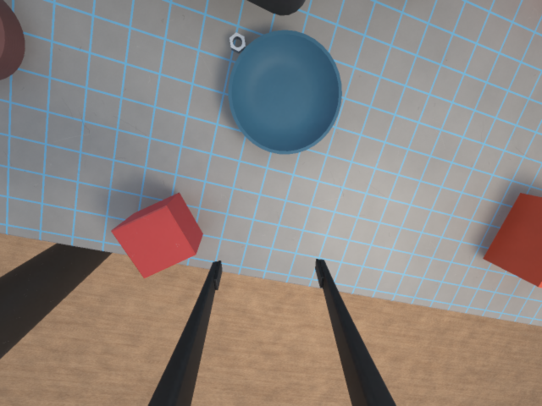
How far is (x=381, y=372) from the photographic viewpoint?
3.884 feet

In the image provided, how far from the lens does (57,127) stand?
0.746 ft

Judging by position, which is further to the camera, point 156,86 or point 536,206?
point 536,206

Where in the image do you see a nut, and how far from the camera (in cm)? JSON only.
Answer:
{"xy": [240, 39], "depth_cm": 22.3}

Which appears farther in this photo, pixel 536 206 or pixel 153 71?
pixel 536 206

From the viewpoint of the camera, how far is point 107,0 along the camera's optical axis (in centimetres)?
20.8

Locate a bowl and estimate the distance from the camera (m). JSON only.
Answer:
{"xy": [284, 92], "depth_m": 0.240}

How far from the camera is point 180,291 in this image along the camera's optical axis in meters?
0.946

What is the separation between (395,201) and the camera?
0.948 feet

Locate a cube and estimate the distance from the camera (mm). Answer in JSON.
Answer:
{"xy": [159, 235], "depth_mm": 214}

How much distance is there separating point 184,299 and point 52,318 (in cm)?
46.3

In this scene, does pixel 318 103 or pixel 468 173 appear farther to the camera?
pixel 468 173

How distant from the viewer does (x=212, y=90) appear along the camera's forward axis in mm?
235

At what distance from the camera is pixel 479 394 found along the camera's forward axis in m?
1.312

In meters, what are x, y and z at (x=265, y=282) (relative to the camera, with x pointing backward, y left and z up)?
(-0.981, 0.021, -0.311)

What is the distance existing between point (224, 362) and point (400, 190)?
108.4 cm

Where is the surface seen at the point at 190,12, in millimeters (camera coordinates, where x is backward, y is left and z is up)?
(-217, 69, 164)

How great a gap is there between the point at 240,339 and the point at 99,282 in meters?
0.578

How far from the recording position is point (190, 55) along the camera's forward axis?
225 mm

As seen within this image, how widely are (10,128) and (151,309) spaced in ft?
2.925
